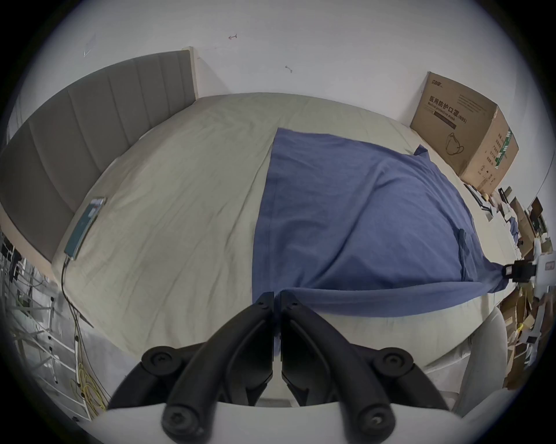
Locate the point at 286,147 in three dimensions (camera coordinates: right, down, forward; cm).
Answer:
(1.8, -17.3, 35.3)

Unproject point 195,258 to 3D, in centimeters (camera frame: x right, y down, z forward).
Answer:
(-10.3, 4.5, 18.6)

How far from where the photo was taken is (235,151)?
33.6cm

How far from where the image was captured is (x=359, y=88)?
2.308 feet

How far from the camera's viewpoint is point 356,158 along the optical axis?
35.3 centimetres

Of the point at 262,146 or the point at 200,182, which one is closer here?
the point at 200,182

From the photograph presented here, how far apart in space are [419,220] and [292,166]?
28.1cm

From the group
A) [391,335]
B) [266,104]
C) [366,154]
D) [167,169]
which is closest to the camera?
[391,335]

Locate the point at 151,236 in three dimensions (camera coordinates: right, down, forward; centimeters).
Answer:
(-18.8, 2.1, 19.8)

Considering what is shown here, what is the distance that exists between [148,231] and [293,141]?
0.363 meters

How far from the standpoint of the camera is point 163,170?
0.961 ft

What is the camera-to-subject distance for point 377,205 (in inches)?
10.19

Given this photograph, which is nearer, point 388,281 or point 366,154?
point 388,281

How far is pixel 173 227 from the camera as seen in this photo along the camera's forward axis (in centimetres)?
21.0

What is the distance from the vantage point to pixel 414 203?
0.916ft

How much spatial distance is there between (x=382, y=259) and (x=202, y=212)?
0.269 metres

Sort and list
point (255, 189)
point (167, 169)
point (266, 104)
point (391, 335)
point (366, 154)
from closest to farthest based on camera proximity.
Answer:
point (391, 335), point (255, 189), point (167, 169), point (366, 154), point (266, 104)

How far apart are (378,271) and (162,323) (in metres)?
0.271

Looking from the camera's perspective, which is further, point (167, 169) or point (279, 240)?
point (167, 169)

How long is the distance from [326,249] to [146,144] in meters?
0.603

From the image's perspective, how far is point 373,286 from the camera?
173 millimetres

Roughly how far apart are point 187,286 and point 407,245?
32.0cm

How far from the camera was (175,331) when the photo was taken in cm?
13.1
